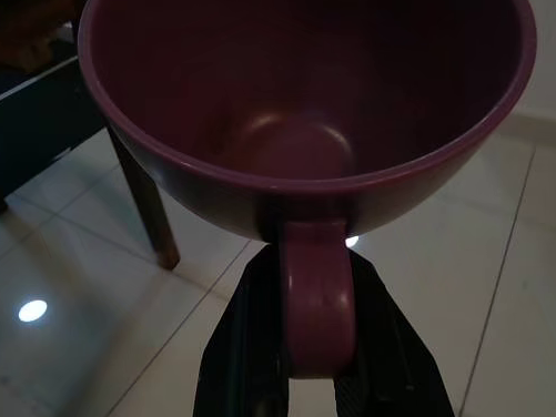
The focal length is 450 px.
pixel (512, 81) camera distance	8.3 cm
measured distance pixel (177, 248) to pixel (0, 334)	42.4 cm
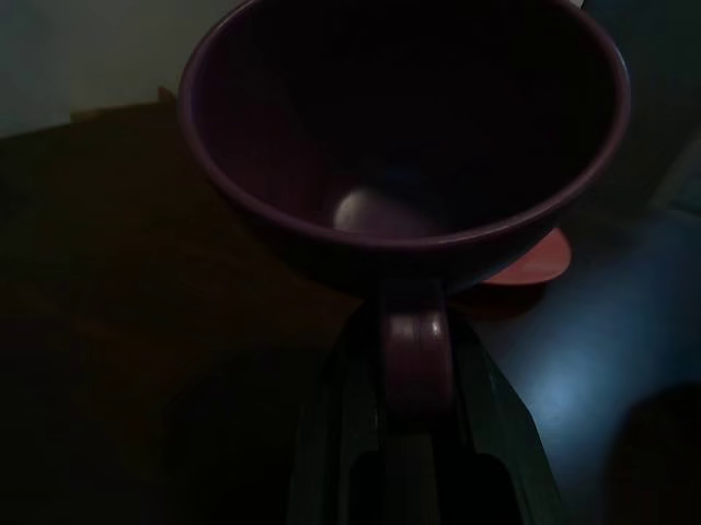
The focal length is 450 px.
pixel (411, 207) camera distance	16.3 cm
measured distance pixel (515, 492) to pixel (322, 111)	12.8 cm
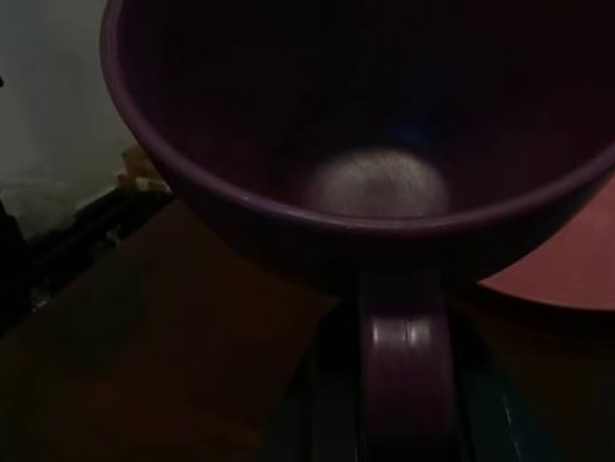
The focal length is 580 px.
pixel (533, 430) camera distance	7.6 cm
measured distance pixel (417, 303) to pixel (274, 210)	2.3 cm
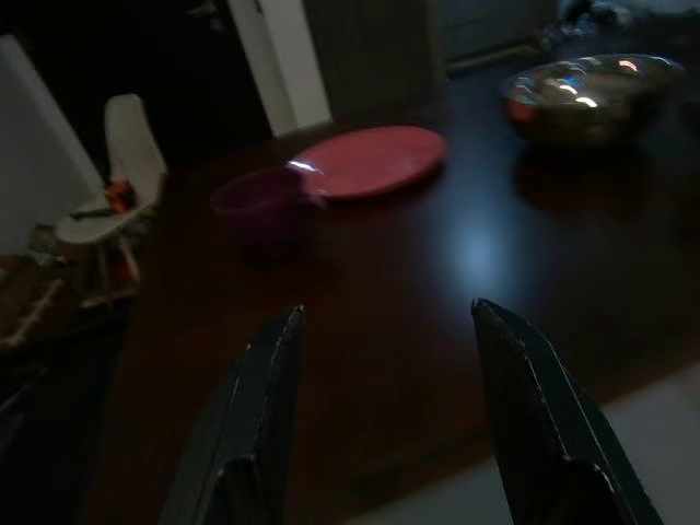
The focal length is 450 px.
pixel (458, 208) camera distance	44.3 cm
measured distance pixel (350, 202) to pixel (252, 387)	44.5 cm
